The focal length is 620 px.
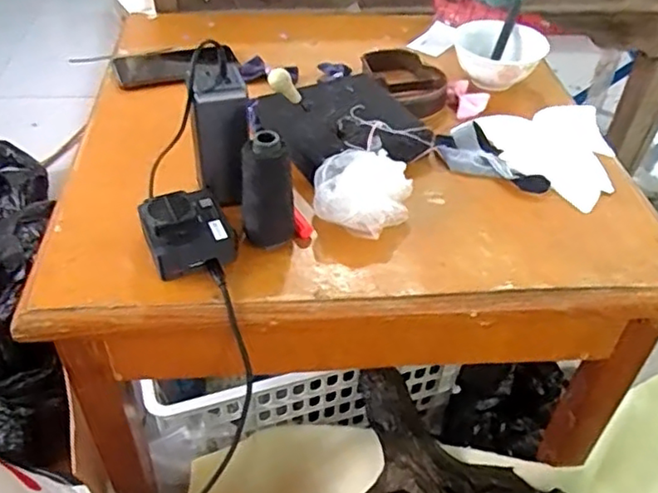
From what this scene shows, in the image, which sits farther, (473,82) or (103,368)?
(473,82)

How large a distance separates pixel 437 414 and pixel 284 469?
0.979 feet

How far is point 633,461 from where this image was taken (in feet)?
3.396

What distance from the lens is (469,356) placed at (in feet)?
2.077

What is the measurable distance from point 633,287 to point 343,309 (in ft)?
0.886

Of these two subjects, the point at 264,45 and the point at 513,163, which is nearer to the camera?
the point at 513,163

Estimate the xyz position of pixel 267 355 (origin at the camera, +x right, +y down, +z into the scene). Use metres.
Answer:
(-0.059, 0.104, 0.593)

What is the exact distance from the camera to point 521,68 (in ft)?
2.579

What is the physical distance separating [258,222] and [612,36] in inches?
36.05

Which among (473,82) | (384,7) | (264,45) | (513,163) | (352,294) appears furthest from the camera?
(384,7)

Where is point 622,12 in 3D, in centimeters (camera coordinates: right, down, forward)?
(52.4, -41.8, 110.7)

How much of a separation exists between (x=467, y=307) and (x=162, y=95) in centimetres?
48.4

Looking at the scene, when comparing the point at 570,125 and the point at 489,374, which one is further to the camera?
the point at 489,374

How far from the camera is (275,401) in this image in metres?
0.891

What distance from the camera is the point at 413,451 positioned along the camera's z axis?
86.4cm

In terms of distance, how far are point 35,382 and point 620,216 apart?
0.847 metres

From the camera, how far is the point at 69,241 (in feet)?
1.957

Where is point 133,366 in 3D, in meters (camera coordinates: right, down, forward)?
(-0.186, 0.114, 0.591)

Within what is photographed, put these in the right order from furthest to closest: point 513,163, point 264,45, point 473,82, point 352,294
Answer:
1. point 264,45
2. point 473,82
3. point 513,163
4. point 352,294

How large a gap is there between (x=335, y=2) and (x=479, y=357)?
658 mm

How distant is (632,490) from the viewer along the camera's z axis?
100.7cm

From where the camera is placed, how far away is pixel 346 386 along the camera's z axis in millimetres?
926

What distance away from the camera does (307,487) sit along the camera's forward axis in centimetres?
93.2
